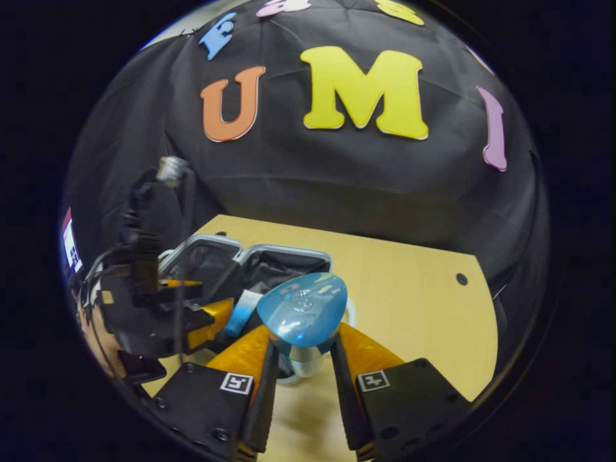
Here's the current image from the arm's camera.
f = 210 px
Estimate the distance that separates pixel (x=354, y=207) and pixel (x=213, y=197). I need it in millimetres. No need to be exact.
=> 664 millimetres
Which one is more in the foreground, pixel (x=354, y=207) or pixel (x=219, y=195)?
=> Pixel (x=354, y=207)
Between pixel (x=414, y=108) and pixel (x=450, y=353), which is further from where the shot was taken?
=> Pixel (x=414, y=108)
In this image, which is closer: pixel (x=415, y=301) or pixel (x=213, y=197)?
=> Pixel (x=415, y=301)
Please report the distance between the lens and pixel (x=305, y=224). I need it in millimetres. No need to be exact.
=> 757 millimetres
